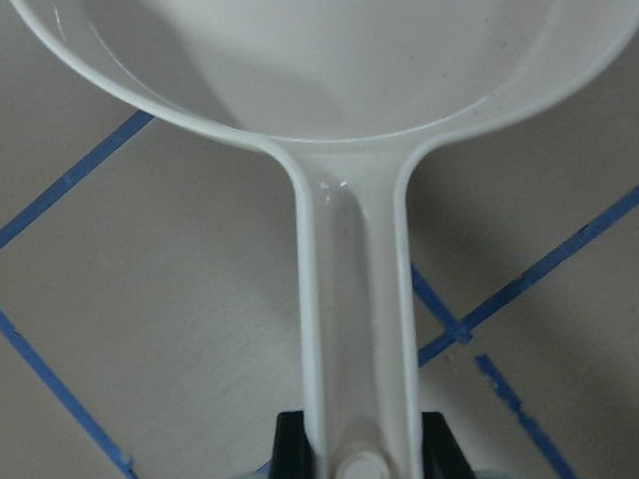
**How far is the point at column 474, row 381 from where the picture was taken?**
Roughly 38.8 centimeters from the viewpoint.

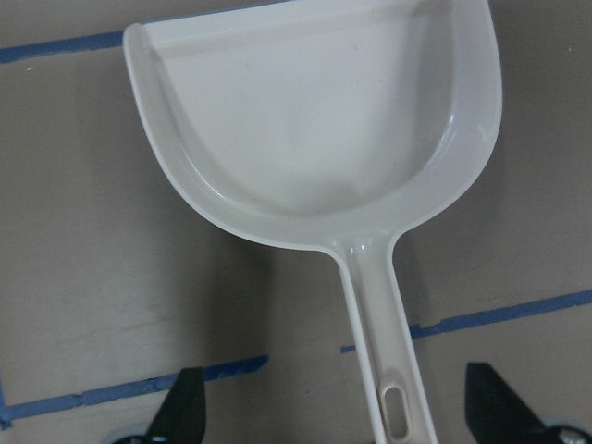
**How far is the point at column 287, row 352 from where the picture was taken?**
Roughly 30.7 centimeters from the viewpoint.

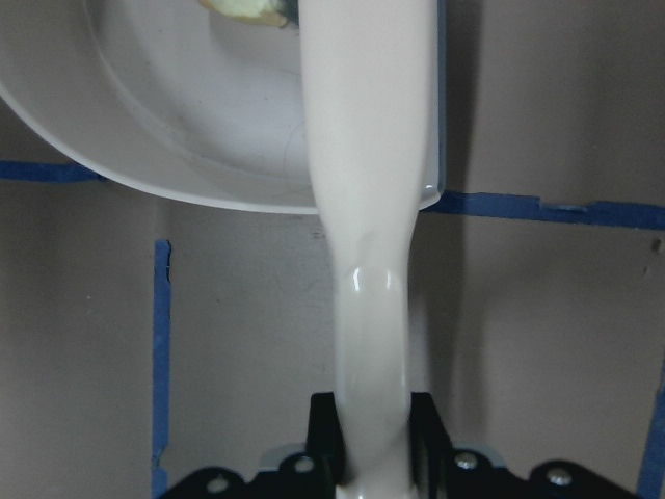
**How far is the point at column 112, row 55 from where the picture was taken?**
Roughly 21.9 centimeters from the viewpoint.

